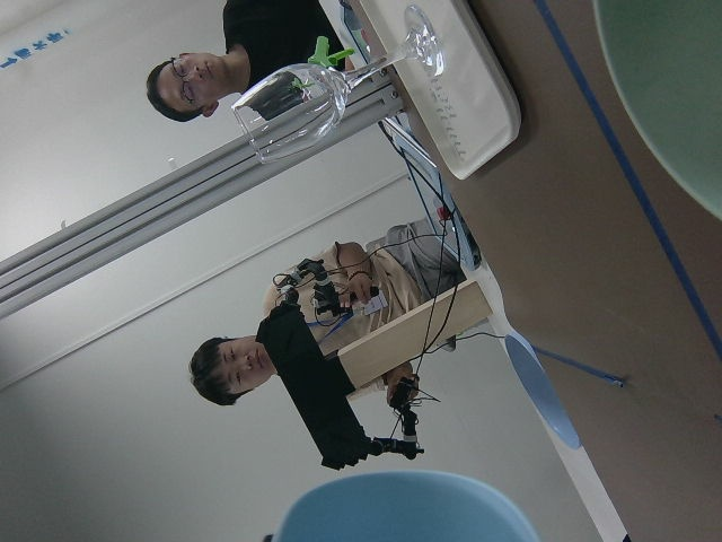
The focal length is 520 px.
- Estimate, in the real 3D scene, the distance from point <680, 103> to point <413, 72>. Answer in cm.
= 43.6
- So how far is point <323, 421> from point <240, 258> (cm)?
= 148.5
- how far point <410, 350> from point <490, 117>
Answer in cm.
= 92.0
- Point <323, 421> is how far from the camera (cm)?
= 130.7
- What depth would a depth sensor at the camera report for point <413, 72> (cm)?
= 58.6
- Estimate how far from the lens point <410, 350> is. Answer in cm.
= 131.6
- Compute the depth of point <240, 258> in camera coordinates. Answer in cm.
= 262.8
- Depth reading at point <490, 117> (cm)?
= 45.7
